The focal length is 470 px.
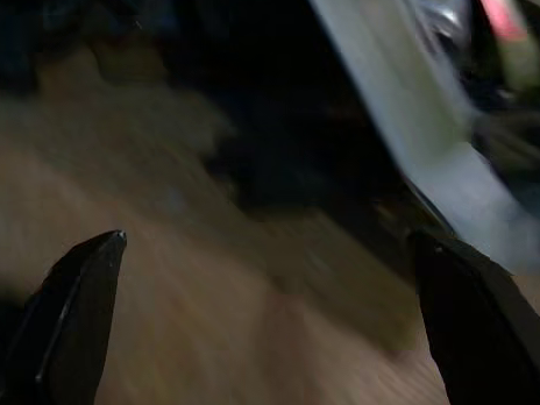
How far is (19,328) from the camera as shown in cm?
6.8

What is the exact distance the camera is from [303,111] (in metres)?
0.207

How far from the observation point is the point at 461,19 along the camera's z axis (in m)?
0.245

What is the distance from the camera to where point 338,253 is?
0.545ft

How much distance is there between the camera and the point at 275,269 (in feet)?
0.494

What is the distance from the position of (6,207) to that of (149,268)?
1.69 inches

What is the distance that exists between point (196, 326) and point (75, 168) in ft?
0.207

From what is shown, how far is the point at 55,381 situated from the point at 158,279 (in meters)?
0.064

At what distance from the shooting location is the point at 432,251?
3.89 inches

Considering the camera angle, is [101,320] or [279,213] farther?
[279,213]

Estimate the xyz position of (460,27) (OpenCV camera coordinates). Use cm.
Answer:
(9.6, -8.9, 24.3)

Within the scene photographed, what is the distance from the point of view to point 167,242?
139 millimetres

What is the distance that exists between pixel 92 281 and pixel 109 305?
0.057ft

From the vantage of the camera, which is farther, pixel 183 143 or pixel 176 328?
pixel 183 143

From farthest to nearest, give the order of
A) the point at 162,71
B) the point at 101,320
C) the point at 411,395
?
the point at 162,71 > the point at 411,395 > the point at 101,320

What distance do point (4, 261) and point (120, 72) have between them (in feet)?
0.313

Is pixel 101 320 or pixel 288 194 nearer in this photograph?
pixel 101 320

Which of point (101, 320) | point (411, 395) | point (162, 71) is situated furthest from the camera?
point (162, 71)

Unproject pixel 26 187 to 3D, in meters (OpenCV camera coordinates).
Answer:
(-0.071, -0.004, 0.131)

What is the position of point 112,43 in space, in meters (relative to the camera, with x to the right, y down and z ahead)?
(-0.066, -0.067, 0.190)

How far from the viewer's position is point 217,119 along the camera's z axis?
7.36 inches

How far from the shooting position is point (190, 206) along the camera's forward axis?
153mm

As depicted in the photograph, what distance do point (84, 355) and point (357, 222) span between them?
120mm
